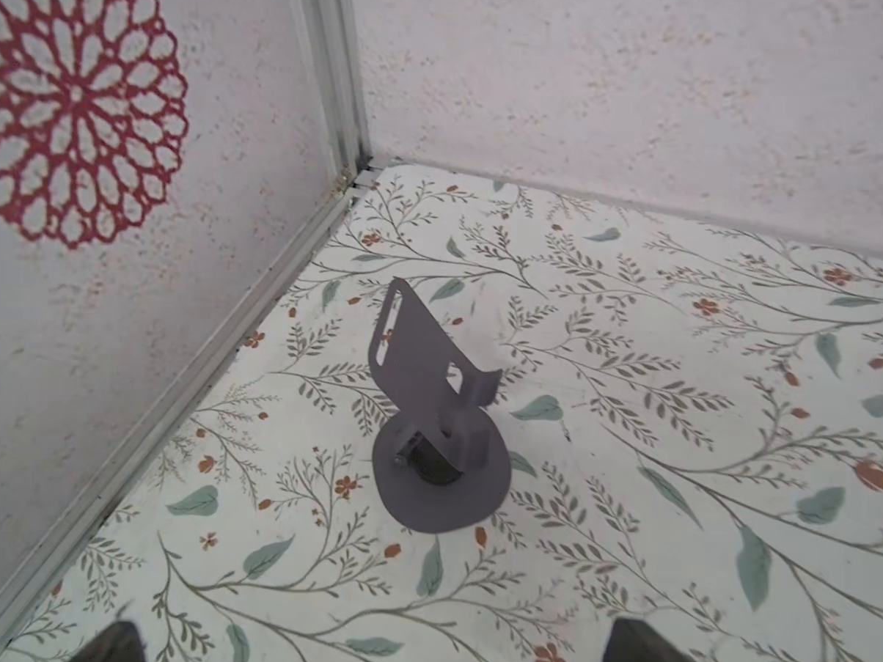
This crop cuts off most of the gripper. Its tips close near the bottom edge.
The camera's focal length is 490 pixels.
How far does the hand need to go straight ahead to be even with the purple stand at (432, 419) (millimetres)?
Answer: Around 140 mm.
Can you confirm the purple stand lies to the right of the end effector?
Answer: Yes.
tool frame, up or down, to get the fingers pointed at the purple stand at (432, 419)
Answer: Down.
